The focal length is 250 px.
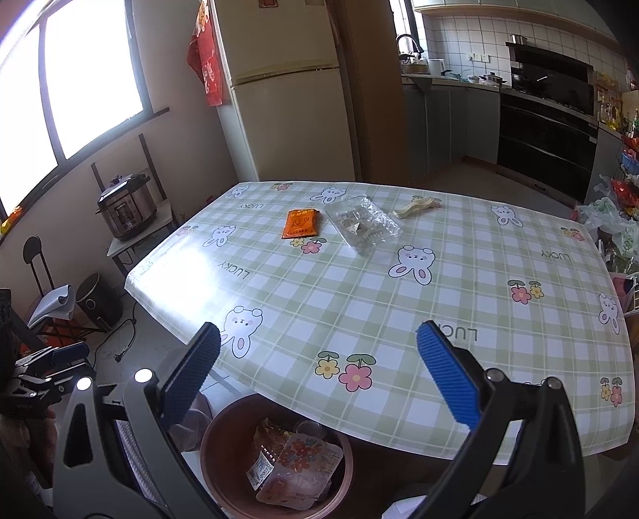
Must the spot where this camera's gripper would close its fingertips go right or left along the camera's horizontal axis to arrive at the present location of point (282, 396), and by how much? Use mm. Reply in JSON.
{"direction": "left", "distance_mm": 50}

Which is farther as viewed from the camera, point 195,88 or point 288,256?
point 195,88

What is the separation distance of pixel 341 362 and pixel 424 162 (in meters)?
1.63

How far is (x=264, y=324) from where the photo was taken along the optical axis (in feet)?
1.22

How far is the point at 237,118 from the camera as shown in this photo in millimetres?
792

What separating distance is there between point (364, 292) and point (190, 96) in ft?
4.61

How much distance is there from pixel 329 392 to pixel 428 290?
218 millimetres

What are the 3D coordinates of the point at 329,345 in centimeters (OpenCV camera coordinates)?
(1.4, 12.4, 32.4)

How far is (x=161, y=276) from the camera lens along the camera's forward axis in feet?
1.72

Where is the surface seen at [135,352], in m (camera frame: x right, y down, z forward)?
(-0.934, 0.490, 0.913)

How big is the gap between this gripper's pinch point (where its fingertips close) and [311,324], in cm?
23.8

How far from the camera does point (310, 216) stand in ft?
1.86

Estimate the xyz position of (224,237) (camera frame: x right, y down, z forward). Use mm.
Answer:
(-244, -48, 599)

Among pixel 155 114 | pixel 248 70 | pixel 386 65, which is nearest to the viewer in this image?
pixel 248 70

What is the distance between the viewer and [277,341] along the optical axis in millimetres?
342

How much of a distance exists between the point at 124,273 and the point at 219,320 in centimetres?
95.2

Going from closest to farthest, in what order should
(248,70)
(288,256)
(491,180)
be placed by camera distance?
(288,256)
(248,70)
(491,180)

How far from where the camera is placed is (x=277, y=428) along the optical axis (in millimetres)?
393

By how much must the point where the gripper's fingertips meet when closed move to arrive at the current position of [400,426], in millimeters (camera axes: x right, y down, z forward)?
(90, 157, 90)

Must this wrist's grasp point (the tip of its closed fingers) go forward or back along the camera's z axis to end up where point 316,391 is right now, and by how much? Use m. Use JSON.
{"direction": "forward", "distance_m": 0.145}

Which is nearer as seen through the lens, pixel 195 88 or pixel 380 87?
pixel 380 87

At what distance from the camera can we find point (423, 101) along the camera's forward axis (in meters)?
1.25

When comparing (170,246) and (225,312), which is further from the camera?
(170,246)

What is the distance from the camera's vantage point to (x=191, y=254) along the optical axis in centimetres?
56.9

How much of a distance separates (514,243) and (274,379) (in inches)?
20.32

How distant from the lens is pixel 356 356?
304 millimetres

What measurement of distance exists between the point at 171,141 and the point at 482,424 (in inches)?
60.85
